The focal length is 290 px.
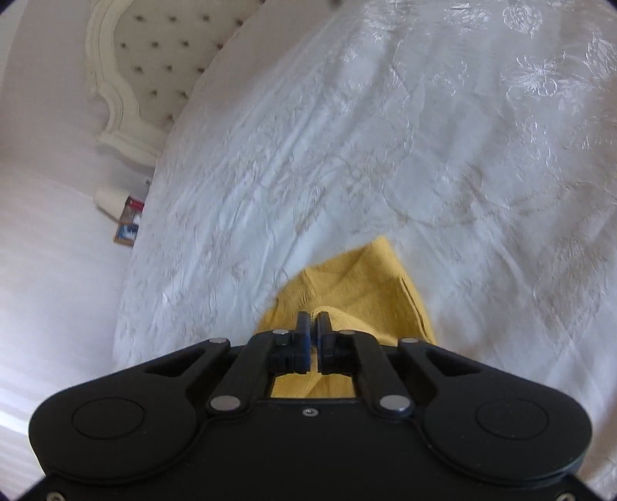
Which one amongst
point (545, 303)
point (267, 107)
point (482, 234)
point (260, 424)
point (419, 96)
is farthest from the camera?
point (267, 107)

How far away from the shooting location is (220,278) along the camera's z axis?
15.38 inches

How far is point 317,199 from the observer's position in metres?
0.290

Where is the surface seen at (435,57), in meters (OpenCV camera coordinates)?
(0.129, -0.206, 0.228)

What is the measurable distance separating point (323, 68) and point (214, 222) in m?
0.336

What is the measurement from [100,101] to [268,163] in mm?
1451

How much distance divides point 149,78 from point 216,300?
4.370ft

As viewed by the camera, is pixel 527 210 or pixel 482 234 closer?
pixel 527 210

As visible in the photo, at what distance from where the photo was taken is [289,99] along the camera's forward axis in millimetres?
464

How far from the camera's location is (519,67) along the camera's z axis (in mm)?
150

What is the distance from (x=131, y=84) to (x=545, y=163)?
1.608 meters

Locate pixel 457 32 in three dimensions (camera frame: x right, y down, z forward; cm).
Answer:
(15.7, -24.0, 21.0)

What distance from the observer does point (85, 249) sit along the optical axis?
136.6cm

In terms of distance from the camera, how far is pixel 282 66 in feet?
1.932

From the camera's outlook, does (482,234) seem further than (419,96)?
No

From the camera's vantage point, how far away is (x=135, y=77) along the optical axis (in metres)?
1.019

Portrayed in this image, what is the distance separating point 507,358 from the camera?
124 mm

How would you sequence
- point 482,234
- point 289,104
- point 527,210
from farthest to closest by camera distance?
1. point 289,104
2. point 482,234
3. point 527,210

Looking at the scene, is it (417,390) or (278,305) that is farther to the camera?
(278,305)

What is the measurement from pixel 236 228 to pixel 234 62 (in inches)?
33.96

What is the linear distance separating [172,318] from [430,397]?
538 mm

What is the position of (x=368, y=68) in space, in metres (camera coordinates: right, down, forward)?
(0.073, -0.243, 0.314)

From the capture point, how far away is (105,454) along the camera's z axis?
0.106ft
